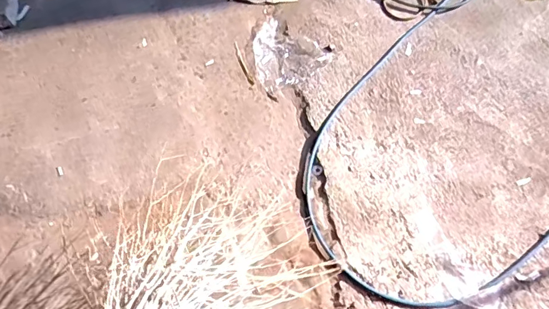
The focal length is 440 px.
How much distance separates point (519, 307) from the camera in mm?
1431

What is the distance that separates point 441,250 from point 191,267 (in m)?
0.927

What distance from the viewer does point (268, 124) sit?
1.702 metres

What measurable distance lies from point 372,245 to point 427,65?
2.716 feet

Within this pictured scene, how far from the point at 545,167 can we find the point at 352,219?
0.768m

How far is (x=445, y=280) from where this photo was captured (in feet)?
4.811

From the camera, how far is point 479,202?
1589 millimetres

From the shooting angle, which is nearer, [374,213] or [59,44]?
[374,213]

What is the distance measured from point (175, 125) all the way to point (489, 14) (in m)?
1.434

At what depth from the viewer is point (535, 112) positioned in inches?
68.57

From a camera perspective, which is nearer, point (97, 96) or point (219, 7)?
point (97, 96)

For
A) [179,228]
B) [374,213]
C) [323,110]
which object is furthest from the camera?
[323,110]

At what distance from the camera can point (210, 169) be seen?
1572 mm

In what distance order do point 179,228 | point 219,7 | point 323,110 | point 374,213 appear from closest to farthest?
1. point 179,228
2. point 374,213
3. point 323,110
4. point 219,7

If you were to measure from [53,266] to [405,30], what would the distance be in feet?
5.368

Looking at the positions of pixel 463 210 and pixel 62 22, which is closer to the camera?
pixel 463 210

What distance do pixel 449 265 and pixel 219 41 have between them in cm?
123.7

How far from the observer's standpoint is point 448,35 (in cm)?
189.9

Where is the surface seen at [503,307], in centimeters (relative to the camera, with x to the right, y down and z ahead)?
(73.6, 49.3, 142.9)

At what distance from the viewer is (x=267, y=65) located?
72.26 inches

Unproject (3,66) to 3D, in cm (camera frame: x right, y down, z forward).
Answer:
(-102.3, -33.2, 167.1)

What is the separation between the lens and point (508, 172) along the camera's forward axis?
163.2 centimetres

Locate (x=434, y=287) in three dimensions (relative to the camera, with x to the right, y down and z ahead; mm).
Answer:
(525, 435, 1458)
